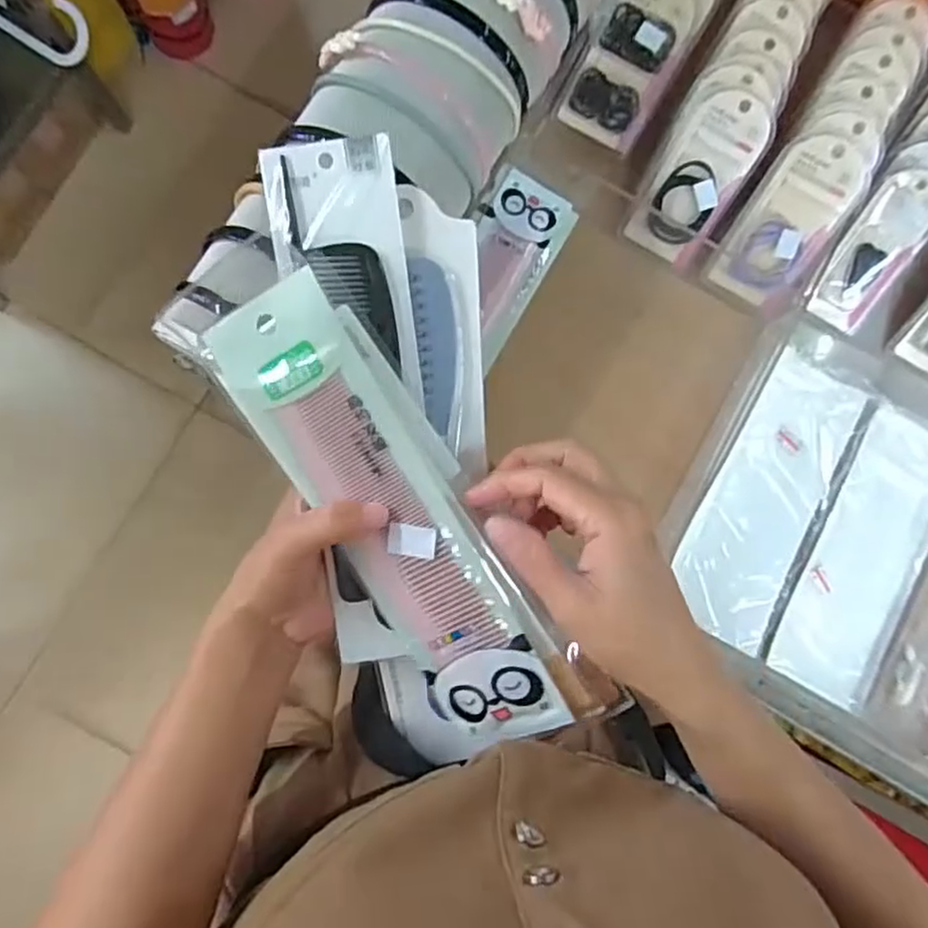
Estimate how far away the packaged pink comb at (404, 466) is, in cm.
34.0
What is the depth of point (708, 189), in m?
0.573
